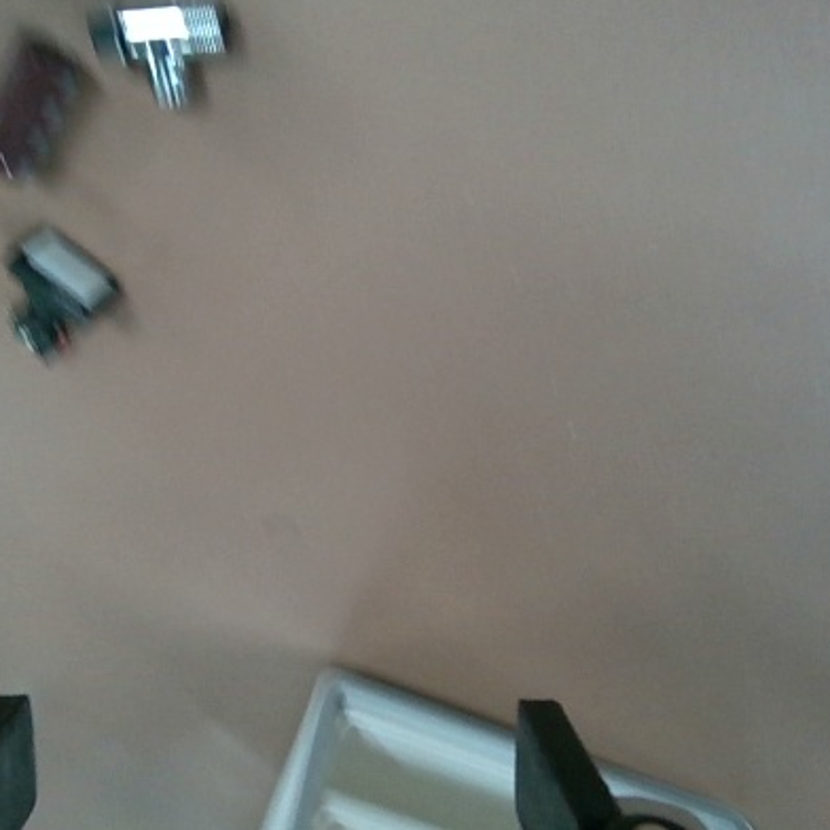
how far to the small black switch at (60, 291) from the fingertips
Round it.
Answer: 0.30 meters
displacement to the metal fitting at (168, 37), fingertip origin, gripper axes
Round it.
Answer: Left 0.06 meters, then up 0.21 meters, then forward 0.20 meters
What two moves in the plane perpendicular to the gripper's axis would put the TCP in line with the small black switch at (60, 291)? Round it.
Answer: Left 0.12 meters, then up 0.11 meters
